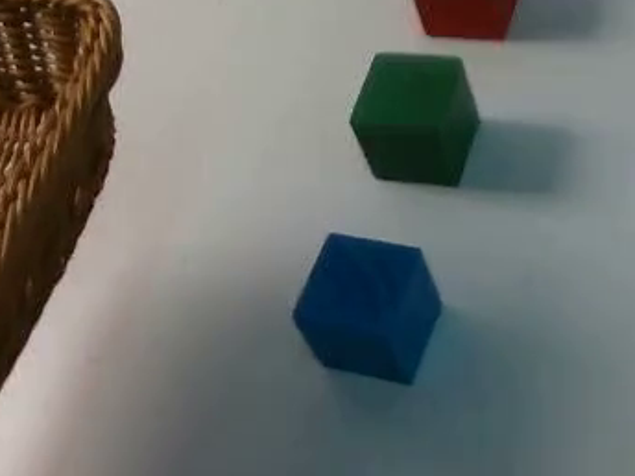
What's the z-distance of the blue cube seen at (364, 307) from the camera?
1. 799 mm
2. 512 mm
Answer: 2
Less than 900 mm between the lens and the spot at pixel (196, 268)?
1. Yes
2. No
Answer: 1
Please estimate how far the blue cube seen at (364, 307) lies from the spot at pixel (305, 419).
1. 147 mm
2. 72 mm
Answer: 2
